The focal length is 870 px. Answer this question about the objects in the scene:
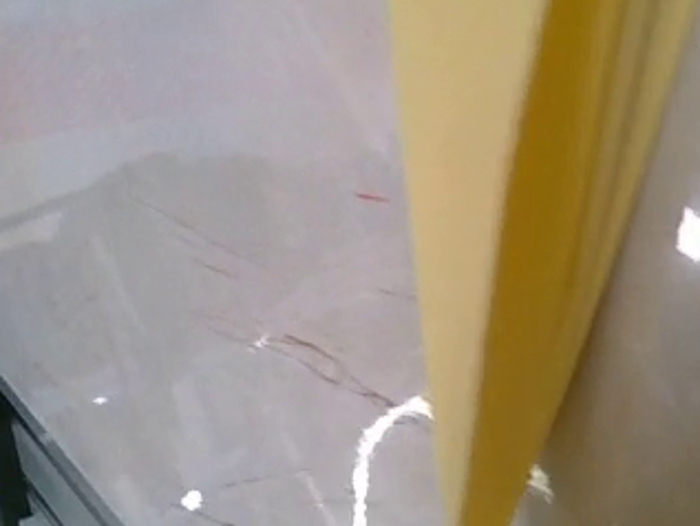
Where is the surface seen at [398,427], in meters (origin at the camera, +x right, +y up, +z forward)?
(0.006, -0.021, 0.109)

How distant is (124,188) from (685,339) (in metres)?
0.110

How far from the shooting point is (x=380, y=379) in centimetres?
11.0

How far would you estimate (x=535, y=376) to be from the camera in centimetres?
8.3

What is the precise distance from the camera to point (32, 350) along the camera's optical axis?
239 mm

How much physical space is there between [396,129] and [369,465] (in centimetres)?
4.8

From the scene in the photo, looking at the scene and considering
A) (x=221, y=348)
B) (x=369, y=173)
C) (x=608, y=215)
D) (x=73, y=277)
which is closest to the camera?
(x=608, y=215)

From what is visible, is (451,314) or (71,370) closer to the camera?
(451,314)

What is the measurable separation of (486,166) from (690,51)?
2.3cm

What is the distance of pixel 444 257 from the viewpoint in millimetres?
90

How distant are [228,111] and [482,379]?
0.057 meters

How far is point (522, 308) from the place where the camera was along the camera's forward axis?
0.268ft

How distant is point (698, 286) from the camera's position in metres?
0.069

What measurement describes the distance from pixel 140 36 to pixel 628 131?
88mm

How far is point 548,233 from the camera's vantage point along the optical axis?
0.079m

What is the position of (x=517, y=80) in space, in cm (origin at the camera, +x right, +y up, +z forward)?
(1.5, 1.6, 7.8)

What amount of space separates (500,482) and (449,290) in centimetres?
2.0

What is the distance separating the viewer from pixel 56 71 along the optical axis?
0.167 metres

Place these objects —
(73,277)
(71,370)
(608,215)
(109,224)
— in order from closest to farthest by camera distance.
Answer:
1. (608,215)
2. (109,224)
3. (73,277)
4. (71,370)

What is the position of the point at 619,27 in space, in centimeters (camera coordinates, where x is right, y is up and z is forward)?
(2.1, 1.8, 6.8)

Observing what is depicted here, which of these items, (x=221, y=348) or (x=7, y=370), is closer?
(x=221, y=348)

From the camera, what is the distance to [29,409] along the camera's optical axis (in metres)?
0.257

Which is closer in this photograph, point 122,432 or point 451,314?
point 451,314
